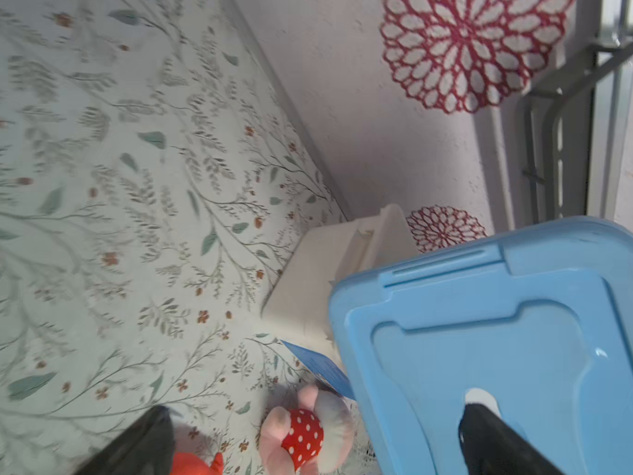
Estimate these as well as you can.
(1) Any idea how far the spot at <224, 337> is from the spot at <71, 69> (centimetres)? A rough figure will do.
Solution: I get 32 cm.
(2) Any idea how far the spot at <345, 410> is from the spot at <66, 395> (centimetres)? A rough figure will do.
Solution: I get 39 cm.
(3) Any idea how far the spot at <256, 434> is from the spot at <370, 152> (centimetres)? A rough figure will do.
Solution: I get 48 cm.
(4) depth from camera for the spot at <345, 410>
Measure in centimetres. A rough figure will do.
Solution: 52 cm, roughly.
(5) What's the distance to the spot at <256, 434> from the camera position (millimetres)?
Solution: 472 mm.
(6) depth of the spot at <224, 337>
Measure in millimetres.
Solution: The camera is 429 mm from the spot at <224, 337>.
